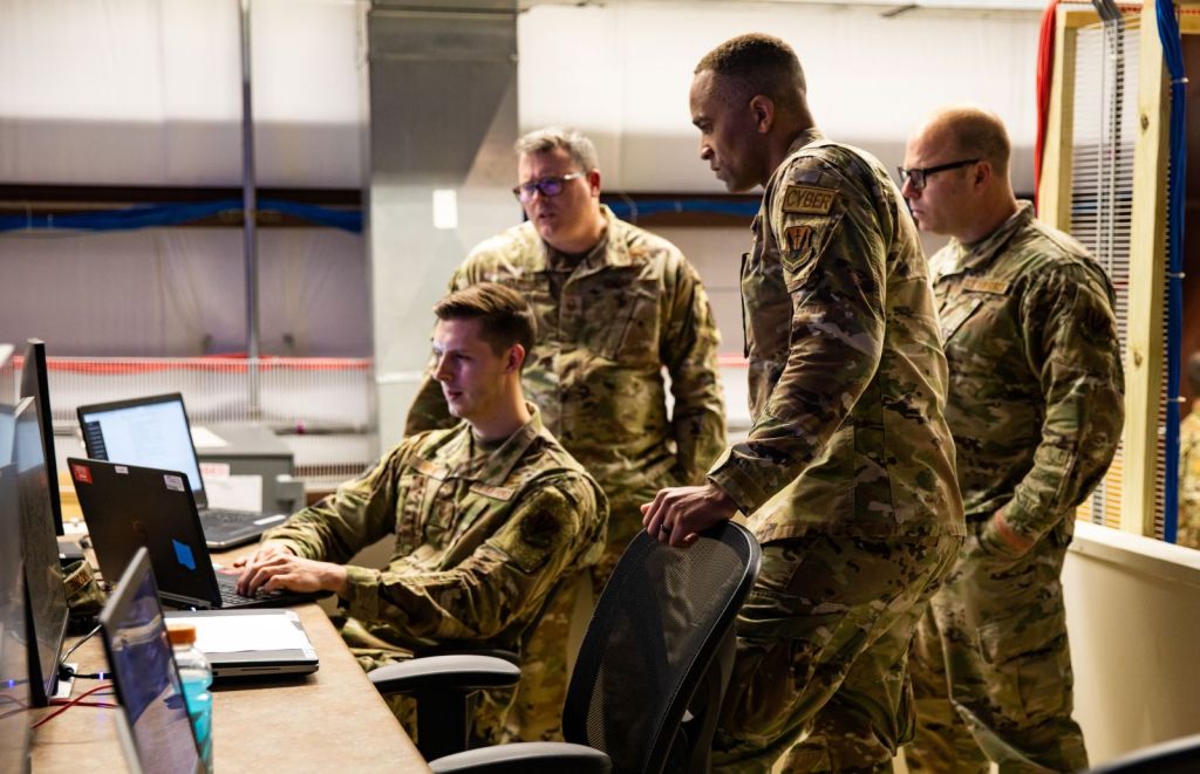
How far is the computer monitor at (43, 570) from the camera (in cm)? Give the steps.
Opposite edges: (29, 397), (53, 695)
Real span ≈ 35.6 cm
Apparent span = √((53 - 29)² + (695 - 397)²) = 299 px
Focal length ≈ 1410 px
Depth = focal length · real span / apparent span = 1410 · 35.6 / 299 = 167.9 cm
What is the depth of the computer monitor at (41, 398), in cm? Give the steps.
Opposite edges: (37, 339), (56, 534)
Real span ≈ 31.5 cm
Apparent span = √((56 - 37)² + (534 - 339)²) = 196 px
Depth = focal length · real span / apparent span = 1410 · 31.5 / 196 = 226.6 cm
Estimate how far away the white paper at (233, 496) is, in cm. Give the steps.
Opposite edges: (206, 492), (262, 492)
Real span ≈ 14.1 cm
Apparent span = 262 - 206 = 56 px
Depth = focal length · real span / apparent span = 1410 · 14.1 / 56 = 355.0 cm
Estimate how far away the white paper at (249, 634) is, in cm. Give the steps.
Opposite edges: (170, 622), (299, 620)
Real span ≈ 18.6 cm
Apparent span = √((299 - 170)² + (622 - 620)²) = 129 px
Depth = focal length · real span / apparent span = 1410 · 18.6 / 129 = 203.3 cm
